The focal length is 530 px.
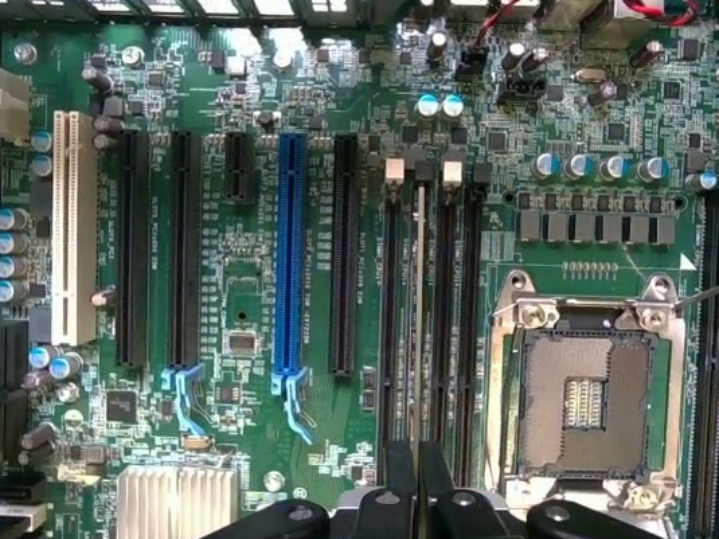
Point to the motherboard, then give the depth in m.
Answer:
(347, 416), 0.210 m

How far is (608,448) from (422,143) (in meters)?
0.140

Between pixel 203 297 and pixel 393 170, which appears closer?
pixel 393 170

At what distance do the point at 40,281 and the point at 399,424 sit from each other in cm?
15.2

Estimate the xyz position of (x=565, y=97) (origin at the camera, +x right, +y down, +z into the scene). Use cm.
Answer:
(8.0, -6.7, 20.1)

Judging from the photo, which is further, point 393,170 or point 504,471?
point 504,471

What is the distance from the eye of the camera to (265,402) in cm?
21.1

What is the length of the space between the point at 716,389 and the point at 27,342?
27.1 cm

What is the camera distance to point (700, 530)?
20.3 cm

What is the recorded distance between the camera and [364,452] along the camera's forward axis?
21.0 cm

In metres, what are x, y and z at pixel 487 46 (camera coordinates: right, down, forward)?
(0.049, -0.086, 0.200)

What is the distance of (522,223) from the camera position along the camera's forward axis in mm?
199

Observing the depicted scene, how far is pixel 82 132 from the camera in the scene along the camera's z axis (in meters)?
0.194

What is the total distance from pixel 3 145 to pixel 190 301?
9.6 centimetres

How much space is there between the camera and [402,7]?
0.660ft

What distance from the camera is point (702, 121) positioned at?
0.199m

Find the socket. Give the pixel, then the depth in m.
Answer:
[585, 395], 0.206 m

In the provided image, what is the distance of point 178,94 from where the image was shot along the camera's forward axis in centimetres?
20.6
